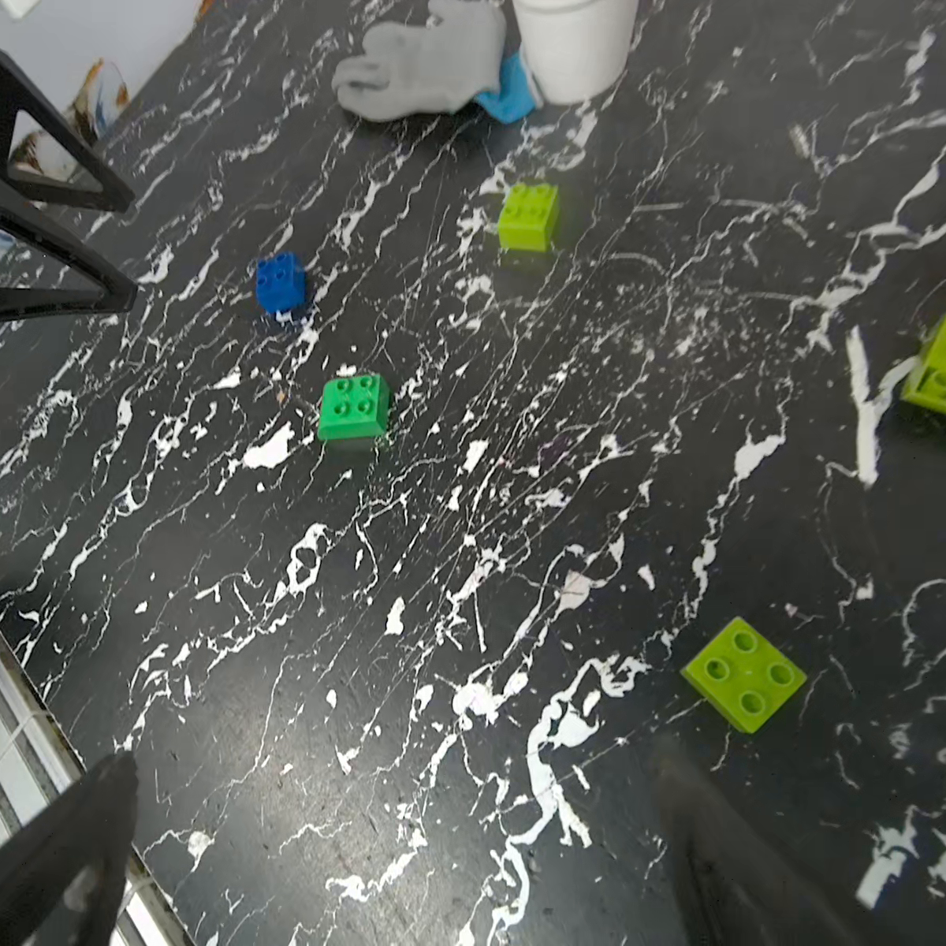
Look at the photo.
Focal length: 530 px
Query: What's farther from the viewpoint: the soft grey knitted glove at pixel column 426, row 68 or the lego at pixel column 355, row 407?
Result: soft grey knitted glove
Query: With the gripper opened to 12 cm, will the lego at pixel column 355, row 407 fit between the fingers? Yes or no?
Result: yes
